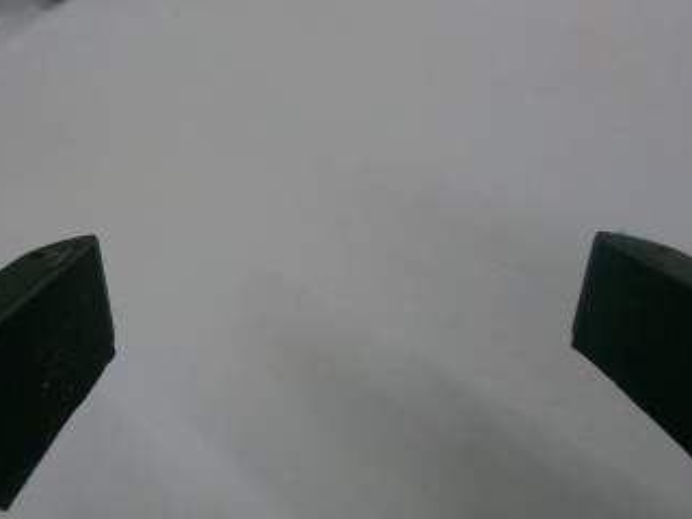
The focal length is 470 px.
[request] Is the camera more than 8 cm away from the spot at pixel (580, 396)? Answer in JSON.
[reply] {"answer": true}
